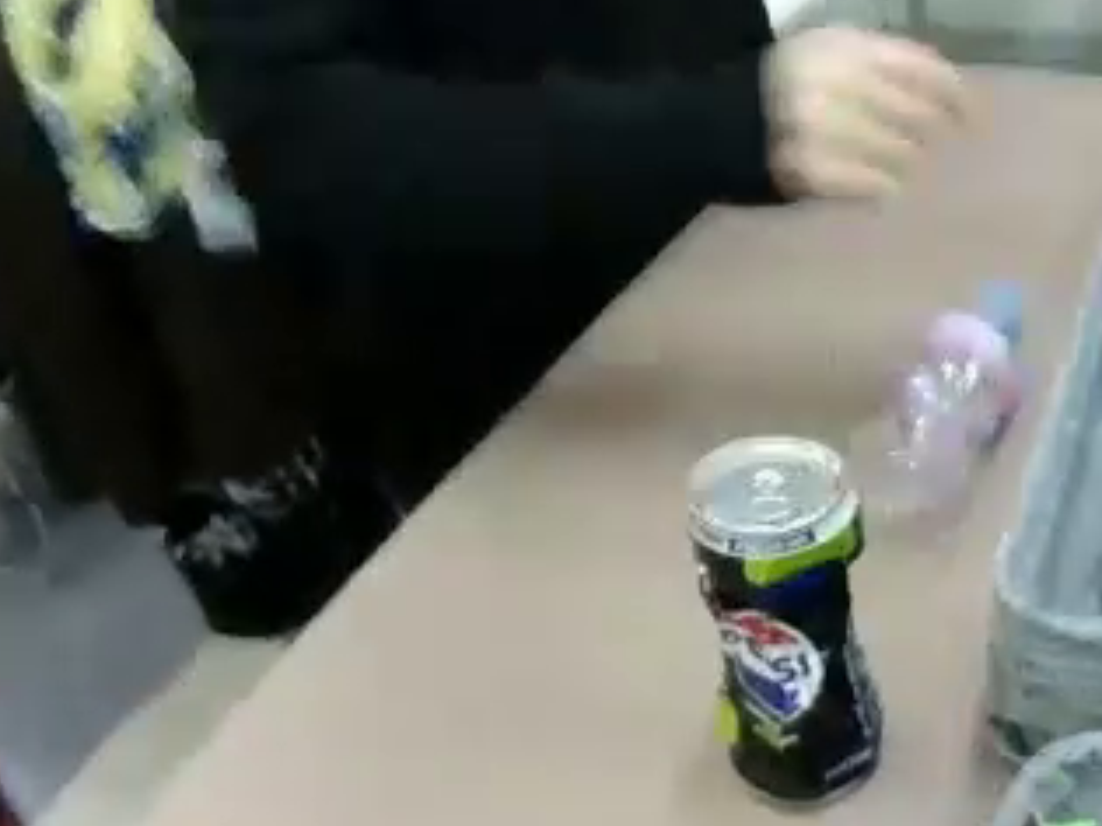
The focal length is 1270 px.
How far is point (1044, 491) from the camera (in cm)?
45.6
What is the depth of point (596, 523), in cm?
61.5
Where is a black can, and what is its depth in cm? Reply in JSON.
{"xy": [778, 523], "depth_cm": 39.6}
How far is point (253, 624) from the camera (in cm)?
148.6
